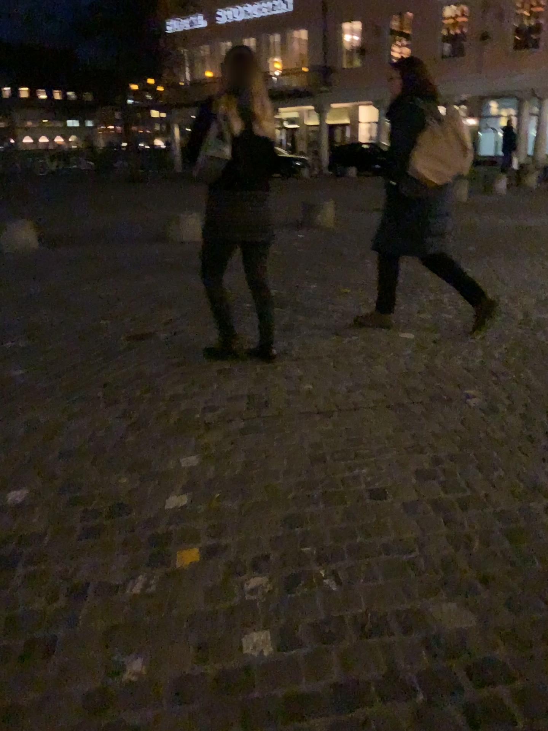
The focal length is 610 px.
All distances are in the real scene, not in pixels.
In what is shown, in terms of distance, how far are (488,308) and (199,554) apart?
3275 mm

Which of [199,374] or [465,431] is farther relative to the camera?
[199,374]

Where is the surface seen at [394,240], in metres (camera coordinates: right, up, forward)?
(0.76, 0.73, 3.78)

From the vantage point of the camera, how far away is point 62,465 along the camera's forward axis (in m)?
2.58

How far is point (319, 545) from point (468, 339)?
7.52 feet

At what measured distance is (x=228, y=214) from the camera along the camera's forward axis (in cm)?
327

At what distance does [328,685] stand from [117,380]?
240 cm

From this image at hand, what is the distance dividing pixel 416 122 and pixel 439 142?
19 centimetres

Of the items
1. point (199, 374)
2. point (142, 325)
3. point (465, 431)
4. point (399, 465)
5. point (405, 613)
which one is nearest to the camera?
point (405, 613)

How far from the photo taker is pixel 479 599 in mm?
1672

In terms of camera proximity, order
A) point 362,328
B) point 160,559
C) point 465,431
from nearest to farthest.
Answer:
point 160,559
point 465,431
point 362,328

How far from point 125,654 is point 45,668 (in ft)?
0.67

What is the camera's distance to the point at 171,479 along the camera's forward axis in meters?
2.40

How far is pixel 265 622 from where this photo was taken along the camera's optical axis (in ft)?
5.40

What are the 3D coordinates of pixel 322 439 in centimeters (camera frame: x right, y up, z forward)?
(22, -36, 263)

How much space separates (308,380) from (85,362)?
4.88 ft

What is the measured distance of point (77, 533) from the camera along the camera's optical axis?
2.11 metres

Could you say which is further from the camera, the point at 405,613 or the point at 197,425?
the point at 197,425

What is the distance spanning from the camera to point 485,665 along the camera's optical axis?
147 cm

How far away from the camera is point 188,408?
304 centimetres

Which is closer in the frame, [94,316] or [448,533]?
[448,533]

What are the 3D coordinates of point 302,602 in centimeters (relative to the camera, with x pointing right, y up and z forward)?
(8, -69, 171)

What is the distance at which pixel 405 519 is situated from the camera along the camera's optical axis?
80.2 inches
